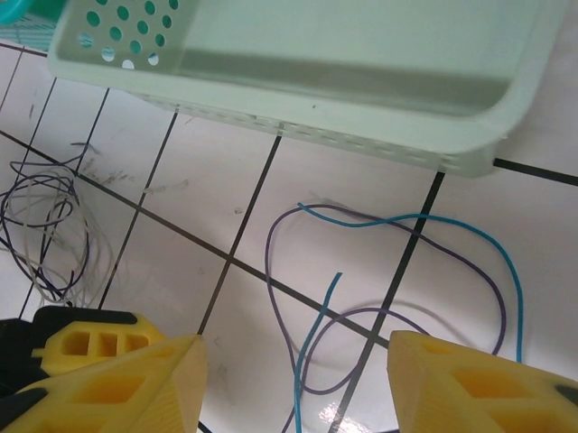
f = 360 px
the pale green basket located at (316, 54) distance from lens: 220 mm
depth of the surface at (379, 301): 179 mm
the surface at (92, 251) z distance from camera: 295 mm
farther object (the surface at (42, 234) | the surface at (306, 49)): the surface at (42, 234)
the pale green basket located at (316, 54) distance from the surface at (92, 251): 234 mm
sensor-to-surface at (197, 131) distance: 260 mm
